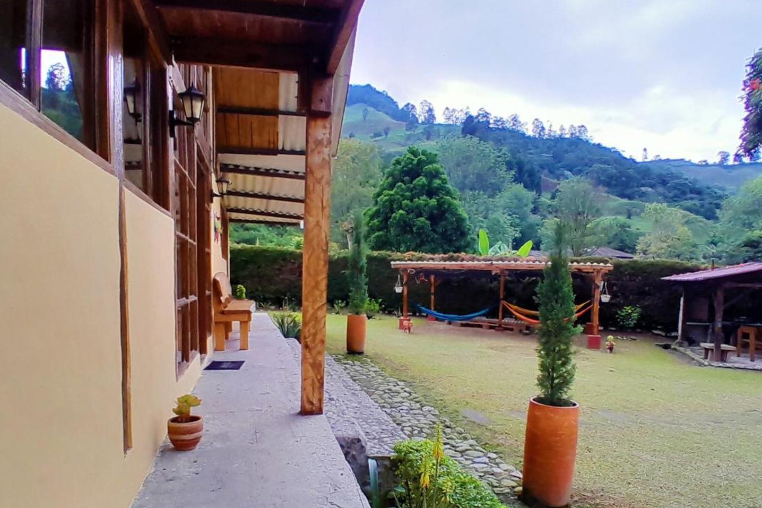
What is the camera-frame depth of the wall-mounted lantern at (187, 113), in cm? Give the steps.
Edges: (192, 84), (172, 136)
True size across the line of sight ≈ 39.8 cm
Size in pixels = sqrt((192 - 172)^2 + (136 - 84)^2) = 56 px
Focal length ≈ 490 px
Distance = focal length * true size / size in pixels = 490 * 39.8 / 56 = 348.2 cm
